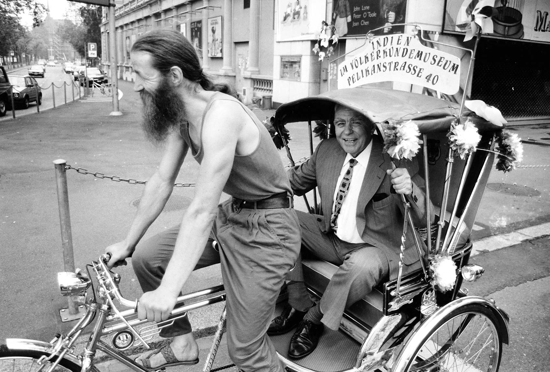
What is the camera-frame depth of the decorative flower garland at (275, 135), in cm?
323.0
